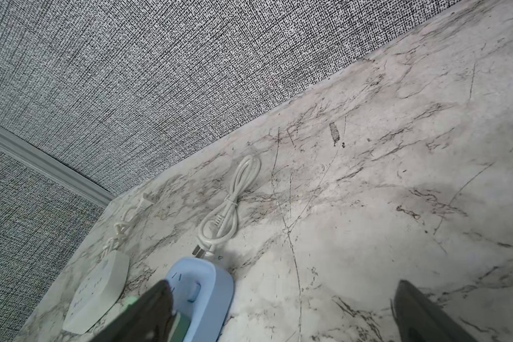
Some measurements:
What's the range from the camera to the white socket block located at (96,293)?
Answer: 13.8 inches.
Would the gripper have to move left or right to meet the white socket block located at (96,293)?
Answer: Left.
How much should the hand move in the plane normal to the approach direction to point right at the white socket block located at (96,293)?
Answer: Left 11.2 inches / down 9.3 inches.
